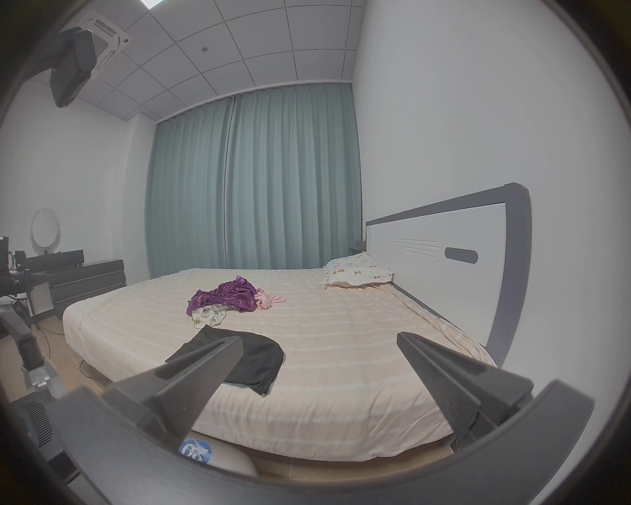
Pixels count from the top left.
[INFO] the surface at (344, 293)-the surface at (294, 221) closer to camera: The surface at (344, 293).
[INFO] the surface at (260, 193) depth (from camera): 1.96 m.
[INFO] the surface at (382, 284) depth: 1.01 m.
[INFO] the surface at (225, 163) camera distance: 1.92 m.
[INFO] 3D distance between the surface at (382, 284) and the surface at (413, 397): 0.79 m.
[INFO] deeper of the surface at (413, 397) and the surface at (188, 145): The surface at (188, 145).
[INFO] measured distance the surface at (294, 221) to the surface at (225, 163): 1.23 m.
